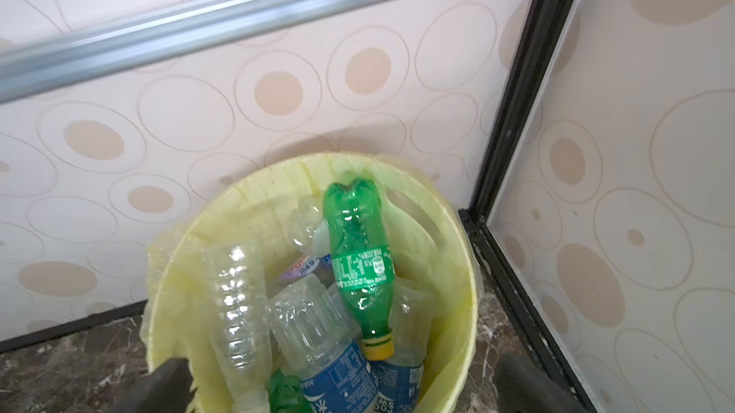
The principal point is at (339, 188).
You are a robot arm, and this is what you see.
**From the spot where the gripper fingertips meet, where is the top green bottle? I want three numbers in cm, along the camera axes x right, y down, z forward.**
[1.5, 1.2, 19.8]

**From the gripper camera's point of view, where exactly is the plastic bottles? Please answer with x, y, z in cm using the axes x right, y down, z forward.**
[-0.9, 13.6, 28.4]

